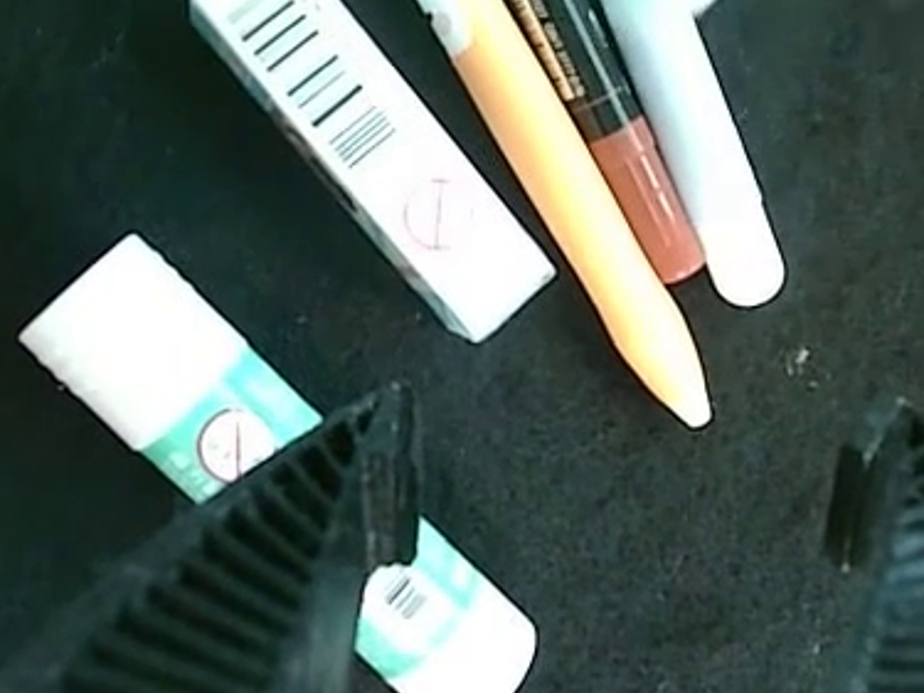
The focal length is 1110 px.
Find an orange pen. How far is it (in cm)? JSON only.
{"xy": [533, 117], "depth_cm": 17.1}
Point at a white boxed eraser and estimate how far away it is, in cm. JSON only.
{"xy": [375, 144], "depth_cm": 16.1}
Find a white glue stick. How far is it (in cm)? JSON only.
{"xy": [146, 346], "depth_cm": 15.6}
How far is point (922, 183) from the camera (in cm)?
20.6
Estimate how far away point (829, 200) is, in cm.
20.0
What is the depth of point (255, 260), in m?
0.171
